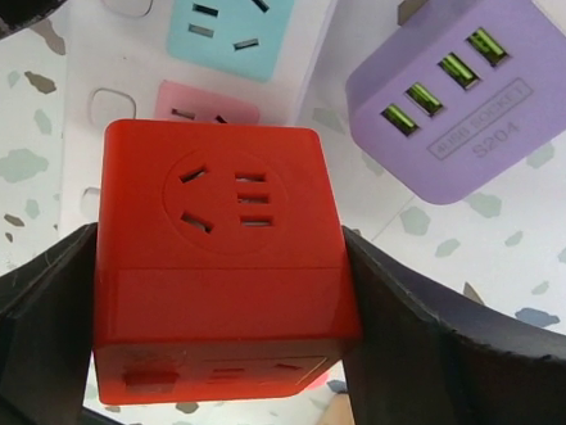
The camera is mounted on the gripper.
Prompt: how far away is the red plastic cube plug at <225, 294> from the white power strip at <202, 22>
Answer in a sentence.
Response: The segment joining the white power strip at <202, 22> and the red plastic cube plug at <225, 294> has a length of 8cm.

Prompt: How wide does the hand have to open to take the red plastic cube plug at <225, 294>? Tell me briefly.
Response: The red plastic cube plug at <225, 294> measures 6cm across.

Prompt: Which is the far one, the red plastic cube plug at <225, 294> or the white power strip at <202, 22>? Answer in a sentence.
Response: Seen from the camera, of the red plastic cube plug at <225, 294> and the white power strip at <202, 22> the further one is the white power strip.

